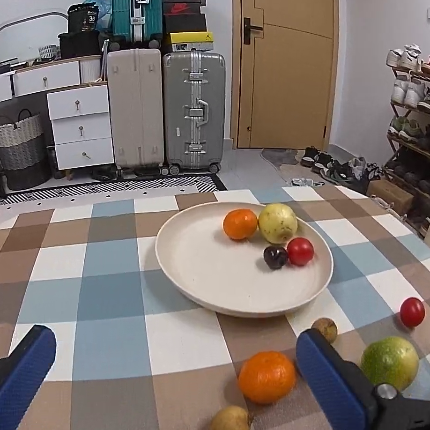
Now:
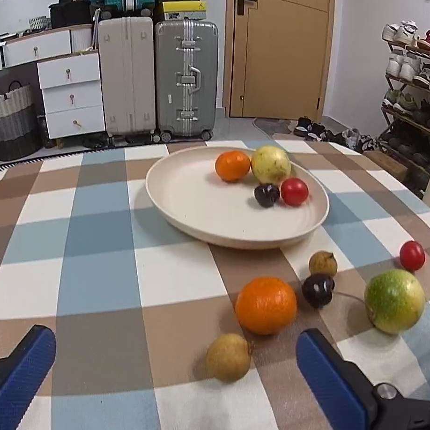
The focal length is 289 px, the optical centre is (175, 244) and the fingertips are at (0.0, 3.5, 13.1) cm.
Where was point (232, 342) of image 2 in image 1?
[234, 415]
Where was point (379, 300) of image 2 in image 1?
[373, 369]
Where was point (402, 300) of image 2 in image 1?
[395, 368]
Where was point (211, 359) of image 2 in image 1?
[215, 428]
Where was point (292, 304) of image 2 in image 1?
[290, 378]
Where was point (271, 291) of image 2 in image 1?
[271, 368]
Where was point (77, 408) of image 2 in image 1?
out of view
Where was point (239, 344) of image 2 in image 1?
[240, 417]
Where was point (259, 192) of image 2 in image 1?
[266, 254]
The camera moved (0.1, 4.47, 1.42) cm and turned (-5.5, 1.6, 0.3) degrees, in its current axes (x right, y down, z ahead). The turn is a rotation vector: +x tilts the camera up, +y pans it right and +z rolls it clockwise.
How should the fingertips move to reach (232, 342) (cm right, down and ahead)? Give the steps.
In image 1: (234, 415)
Lens distortion: too large to triangulate
Depth ≈ 18.6 cm
Right of the camera ≈ 3.9 cm
Down from the camera ≈ 6.7 cm
From the fingertips = (right, down, depth) − fingertips = (3.9, 6.7, 18.6) − (0.0, 3.5, 13.1) = (3.9, 3.2, 5.5) cm
Between the fingers? no
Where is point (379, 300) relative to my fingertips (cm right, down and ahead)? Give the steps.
In image 1: (373, 369)
Lens distortion: too large to triangulate
Depth ≈ 20.1 cm
Right of the camera ≈ 17.7 cm
Down from the camera ≈ 4.9 cm
From the fingertips = (right, down, depth) − fingertips = (17.7, 4.9, 20.1) − (0.0, 3.5, 13.1) = (17.7, 1.4, 7.0) cm
Between the fingers? no
